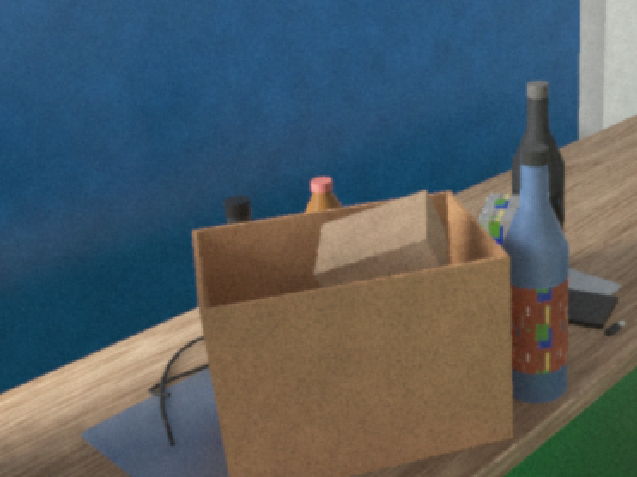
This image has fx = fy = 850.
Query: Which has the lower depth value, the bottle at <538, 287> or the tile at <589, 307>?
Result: the bottle
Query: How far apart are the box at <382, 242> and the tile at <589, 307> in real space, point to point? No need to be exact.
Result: 17 inches
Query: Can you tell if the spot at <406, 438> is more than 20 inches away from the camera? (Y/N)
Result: Y
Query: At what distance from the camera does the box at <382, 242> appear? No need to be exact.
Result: 34 inches
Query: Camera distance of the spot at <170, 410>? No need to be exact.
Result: 41 inches
